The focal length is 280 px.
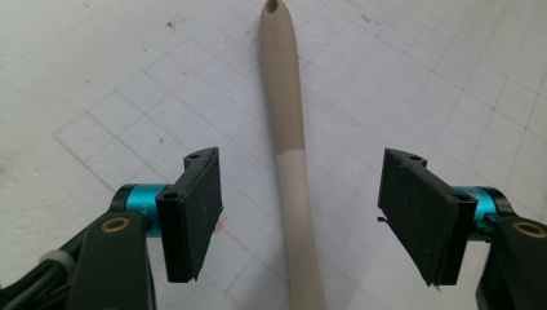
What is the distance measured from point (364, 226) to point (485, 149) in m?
0.102

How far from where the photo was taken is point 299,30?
20.2 centimetres

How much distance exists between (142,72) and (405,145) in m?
0.166

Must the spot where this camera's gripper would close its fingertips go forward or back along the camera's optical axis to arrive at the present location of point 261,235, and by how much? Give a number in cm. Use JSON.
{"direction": "forward", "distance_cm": 2.3}

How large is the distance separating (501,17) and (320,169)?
0.230 metres

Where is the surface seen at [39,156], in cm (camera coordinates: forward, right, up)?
(13.9, -11.7, -0.1)

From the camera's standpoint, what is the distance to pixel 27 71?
0.159 m

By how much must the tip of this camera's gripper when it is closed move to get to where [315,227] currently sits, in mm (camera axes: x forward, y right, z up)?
(28, 11, -29)

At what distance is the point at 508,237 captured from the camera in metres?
0.060

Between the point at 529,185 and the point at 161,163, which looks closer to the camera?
the point at 161,163

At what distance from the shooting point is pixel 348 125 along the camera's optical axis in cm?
17.1

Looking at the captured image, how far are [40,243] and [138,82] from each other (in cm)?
9.6

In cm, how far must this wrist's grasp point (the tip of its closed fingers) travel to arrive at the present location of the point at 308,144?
5.2

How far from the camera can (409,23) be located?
0.727 feet

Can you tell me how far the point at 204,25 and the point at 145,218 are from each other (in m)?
0.159

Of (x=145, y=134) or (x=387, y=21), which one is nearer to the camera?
(x=145, y=134)

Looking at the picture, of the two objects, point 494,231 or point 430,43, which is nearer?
point 494,231

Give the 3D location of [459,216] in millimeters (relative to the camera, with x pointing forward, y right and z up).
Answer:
(66, 44, -15)

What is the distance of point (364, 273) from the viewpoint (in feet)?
0.443

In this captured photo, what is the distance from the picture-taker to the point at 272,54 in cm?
17.7

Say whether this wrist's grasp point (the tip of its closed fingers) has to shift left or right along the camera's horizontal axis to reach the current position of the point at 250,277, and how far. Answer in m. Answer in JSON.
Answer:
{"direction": "left", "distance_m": 0.020}

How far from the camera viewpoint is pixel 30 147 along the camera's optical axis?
141 millimetres

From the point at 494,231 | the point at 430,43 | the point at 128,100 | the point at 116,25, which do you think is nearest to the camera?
the point at 494,231

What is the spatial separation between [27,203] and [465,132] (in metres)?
0.247

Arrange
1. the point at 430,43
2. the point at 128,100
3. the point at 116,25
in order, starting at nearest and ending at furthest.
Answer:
the point at 128,100
the point at 116,25
the point at 430,43

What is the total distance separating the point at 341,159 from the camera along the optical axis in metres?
0.160

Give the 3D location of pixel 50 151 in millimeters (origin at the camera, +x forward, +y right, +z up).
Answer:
(141, -113, 2)
